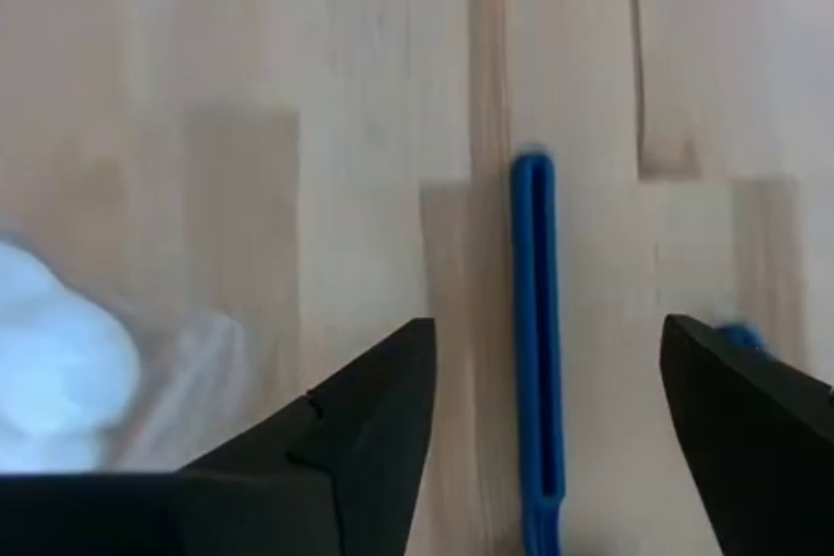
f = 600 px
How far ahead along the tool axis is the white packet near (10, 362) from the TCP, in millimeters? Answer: about 12mm
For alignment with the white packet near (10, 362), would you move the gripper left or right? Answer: left
